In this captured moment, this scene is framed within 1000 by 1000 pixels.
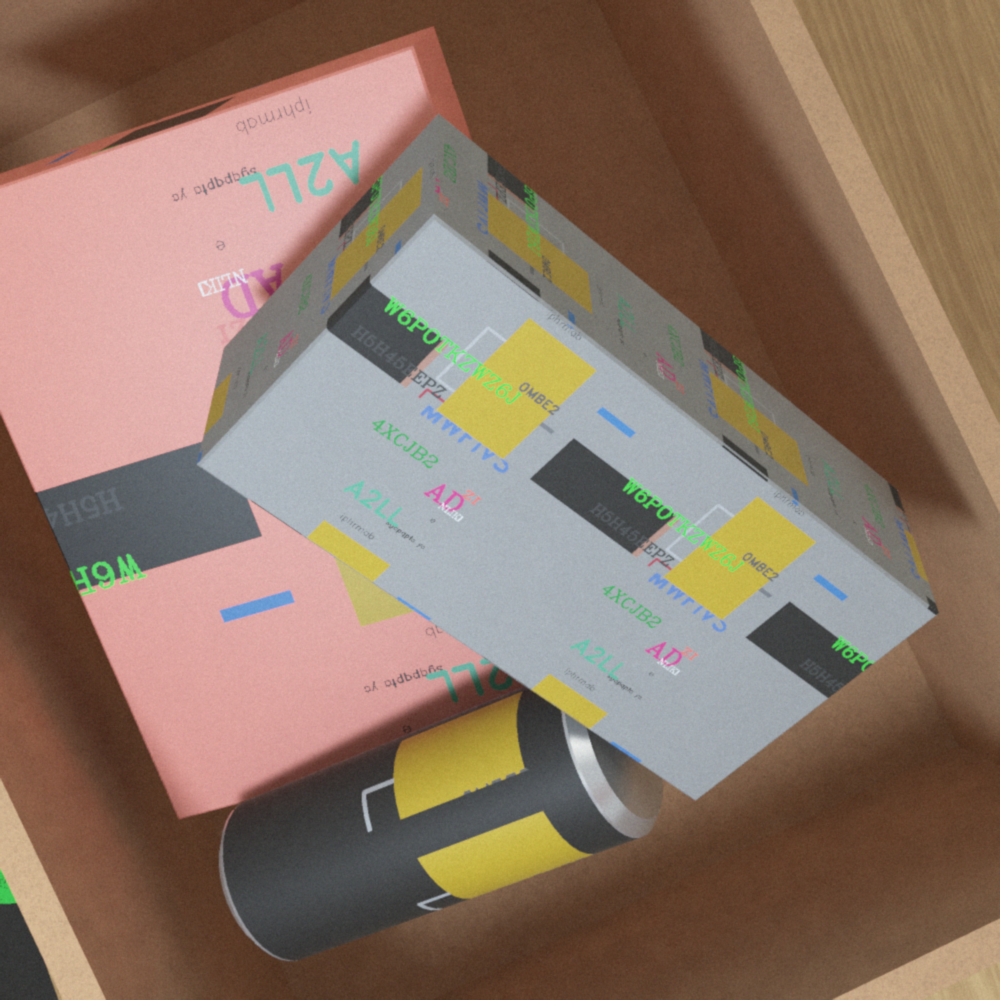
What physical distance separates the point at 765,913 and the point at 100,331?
291mm

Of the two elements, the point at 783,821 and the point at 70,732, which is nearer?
the point at 70,732

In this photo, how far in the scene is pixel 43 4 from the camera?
59.5cm

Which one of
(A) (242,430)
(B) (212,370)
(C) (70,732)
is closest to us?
(A) (242,430)

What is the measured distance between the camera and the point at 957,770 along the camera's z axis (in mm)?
669

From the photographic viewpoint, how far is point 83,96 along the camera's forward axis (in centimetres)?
69.9

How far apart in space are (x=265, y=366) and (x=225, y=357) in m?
0.04

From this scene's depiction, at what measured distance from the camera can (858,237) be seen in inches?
19.67

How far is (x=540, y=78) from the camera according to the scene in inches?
28.01

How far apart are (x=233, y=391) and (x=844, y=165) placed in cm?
17.9

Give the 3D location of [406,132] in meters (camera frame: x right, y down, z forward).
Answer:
(-0.026, -0.103, 0.502)

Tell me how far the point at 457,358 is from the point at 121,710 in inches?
11.03

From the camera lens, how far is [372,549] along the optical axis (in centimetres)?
46.0

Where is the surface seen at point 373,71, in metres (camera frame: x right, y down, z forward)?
(-0.035, -0.119, 0.497)

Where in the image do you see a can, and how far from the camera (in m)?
(428,824), 0.517 m

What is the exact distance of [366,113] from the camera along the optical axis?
0.50m

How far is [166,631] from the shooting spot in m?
0.56

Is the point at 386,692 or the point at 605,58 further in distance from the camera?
the point at 605,58
